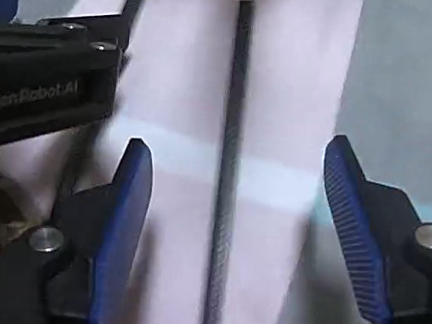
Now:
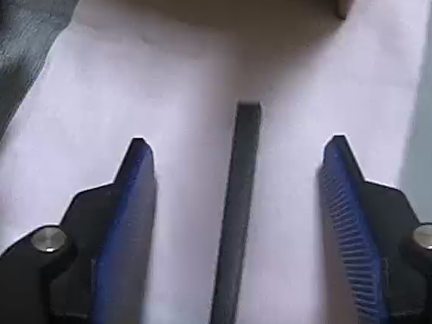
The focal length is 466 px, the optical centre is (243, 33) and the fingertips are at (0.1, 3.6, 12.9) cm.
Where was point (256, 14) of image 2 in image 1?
out of view
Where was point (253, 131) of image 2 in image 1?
[249, 25]
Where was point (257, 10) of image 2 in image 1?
out of view
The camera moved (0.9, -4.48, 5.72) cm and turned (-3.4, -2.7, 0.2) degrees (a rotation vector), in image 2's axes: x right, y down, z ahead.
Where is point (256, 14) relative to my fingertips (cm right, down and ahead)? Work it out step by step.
Match in image 1: out of view, so can't triangulate
Depth by eye ≈ 15.6 cm
Right of the camera = (x - centre x) * depth / focal length = (256 - 243) * 15.6 / 466 = 0.4 cm
Down from the camera = (y - centre y) * depth / focal length = (14 - 33) * 15.6 / 466 = -0.6 cm
Offset = (right, down, depth) - fingertips = (0.4, -0.6, 15.6) - (0.1, 3.6, 12.9) = (0.3, -4.2, 2.7) cm
Would closing now pinch that exact spot? no
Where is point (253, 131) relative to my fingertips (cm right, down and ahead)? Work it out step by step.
Match in image 1: (249, 25)
Lens distortion: small
Corrected for the turn = (249, 25) rotated by (3.4, 2.7, -0.2) degrees = (271, -3)
Parallax in y = -3 - 131 = -134 px
Pixels from centre = -3 - 33 = -36 px
Depth = (focal length * move down - pixels from centre * move ahead) / parallax = (466 * (-4.48) - (-36) * 5.72) / (-134) = (-2087.68 - (-205.92)) / (-134) = -1881.76 / (-134) = 14.0 cm
Right of the camera = (x - centre x) * depth / focal length = (253 - 243) * 14.0 / 466 = 0.3 cm
Down from the camera = (y - centre y) * depth / focal length = (131 - 33) * 14.0 / 466 = 2.9 cm
Offset = (right, down, depth) - fingertips = (0.3, 2.9, 14.0) - (0.1, 3.6, 12.9) = (0.2, -0.7, 1.1) cm
Would closing now pinch that exact spot? maybe
